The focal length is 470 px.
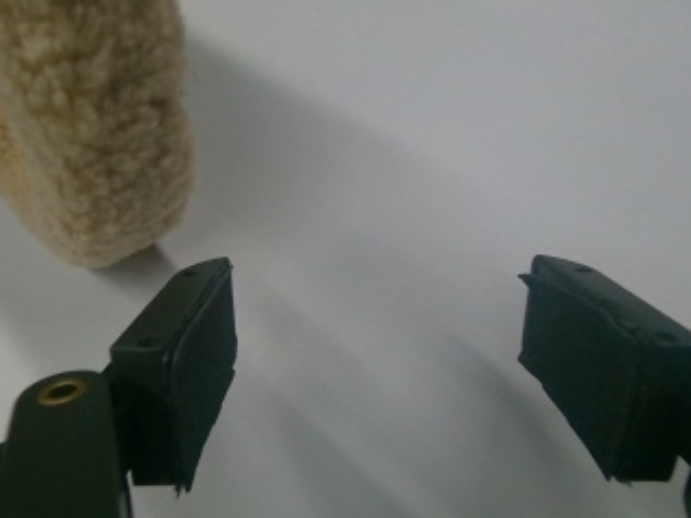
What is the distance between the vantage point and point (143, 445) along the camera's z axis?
68mm

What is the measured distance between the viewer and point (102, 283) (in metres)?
0.152

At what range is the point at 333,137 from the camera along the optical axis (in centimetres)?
18.2

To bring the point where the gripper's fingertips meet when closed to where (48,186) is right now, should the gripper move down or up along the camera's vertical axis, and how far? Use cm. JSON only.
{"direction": "up", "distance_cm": 2.2}

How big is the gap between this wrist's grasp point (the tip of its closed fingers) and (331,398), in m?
0.037

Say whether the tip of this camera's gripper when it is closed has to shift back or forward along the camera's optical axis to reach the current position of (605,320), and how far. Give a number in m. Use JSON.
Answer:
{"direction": "back", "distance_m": 0.035}

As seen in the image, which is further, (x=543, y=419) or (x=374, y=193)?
(x=374, y=193)

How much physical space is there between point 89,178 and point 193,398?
51 millimetres

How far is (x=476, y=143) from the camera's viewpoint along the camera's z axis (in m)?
0.176

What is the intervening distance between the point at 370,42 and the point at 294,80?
0.041 metres

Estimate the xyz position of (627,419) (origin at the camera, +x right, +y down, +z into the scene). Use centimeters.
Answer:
(4.3, 2.5, 7.2)

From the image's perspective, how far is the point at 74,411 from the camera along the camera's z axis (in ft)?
0.199

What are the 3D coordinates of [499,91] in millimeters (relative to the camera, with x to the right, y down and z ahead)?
(63, -68, 191)

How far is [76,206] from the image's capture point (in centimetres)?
10.2

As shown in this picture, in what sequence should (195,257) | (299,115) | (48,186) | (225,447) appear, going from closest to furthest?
(48,186)
(225,447)
(195,257)
(299,115)

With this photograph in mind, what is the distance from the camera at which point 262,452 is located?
12.2 cm

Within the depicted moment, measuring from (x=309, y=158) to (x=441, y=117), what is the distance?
0.055m

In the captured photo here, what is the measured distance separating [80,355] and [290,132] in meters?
0.107

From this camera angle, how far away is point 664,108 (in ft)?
0.590

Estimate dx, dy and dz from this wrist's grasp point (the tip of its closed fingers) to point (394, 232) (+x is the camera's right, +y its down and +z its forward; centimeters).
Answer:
(0.9, -1.5, 4.5)

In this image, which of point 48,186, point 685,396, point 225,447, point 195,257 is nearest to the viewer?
point 685,396

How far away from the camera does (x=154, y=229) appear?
0.131 m

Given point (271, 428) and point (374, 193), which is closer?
point (271, 428)

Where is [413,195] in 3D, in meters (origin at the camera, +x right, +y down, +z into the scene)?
(0.024, -0.022, 0.165)

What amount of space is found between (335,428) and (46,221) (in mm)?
92

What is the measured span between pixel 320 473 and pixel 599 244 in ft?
0.360
